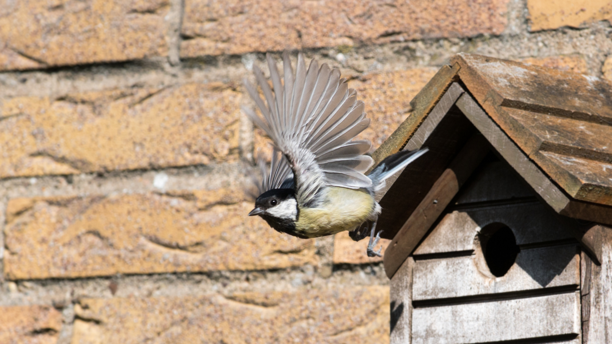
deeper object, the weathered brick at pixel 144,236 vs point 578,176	The weathered brick at pixel 144,236.
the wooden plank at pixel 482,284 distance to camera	24.4 inches.
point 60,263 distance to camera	31.7 inches.
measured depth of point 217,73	31.9 inches.
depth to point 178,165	31.4 inches.
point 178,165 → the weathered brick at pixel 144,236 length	2.3 inches.
